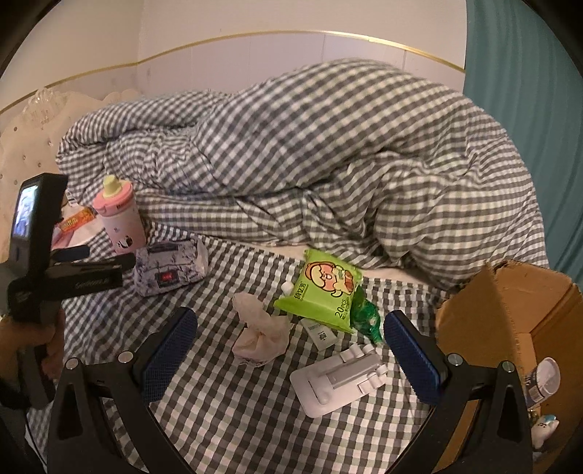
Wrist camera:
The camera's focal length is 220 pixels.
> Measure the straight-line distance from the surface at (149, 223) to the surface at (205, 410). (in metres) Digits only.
0.392
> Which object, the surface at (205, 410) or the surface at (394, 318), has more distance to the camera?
surface at (205, 410)
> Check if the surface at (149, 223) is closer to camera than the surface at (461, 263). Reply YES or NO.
NO
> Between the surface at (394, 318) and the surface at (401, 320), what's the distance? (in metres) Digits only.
0.004
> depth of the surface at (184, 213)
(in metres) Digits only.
0.394
